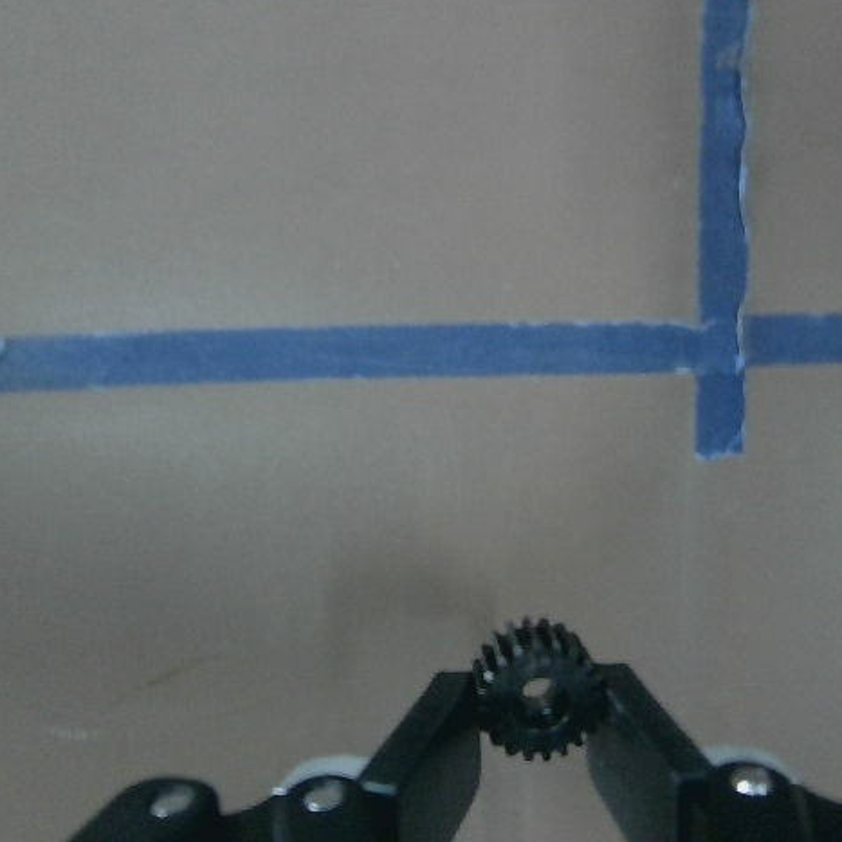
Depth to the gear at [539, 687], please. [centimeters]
About 14.2 centimeters
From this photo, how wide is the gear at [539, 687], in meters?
About 0.021 meters
